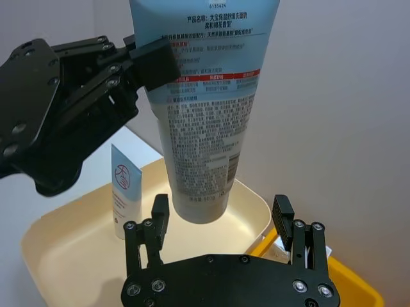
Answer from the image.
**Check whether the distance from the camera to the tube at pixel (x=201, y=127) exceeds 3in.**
yes

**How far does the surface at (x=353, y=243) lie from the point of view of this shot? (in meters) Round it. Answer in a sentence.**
Seen from the camera, the surface at (x=353, y=243) lies at a depth of 0.38m.

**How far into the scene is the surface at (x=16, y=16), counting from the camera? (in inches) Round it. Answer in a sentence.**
Relative to the camera, the surface at (x=16, y=16) sits at a depth of 20in.

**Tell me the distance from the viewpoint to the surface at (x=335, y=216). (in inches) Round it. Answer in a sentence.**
From the viewpoint of this photo, the surface at (x=335, y=216) is 15in away.

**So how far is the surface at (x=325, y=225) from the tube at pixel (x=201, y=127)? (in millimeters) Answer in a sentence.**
Going straight from the surface at (x=325, y=225) to the tube at pixel (x=201, y=127) covers 357mm.

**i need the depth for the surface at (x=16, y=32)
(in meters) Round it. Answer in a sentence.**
The depth of the surface at (x=16, y=32) is 0.53m.

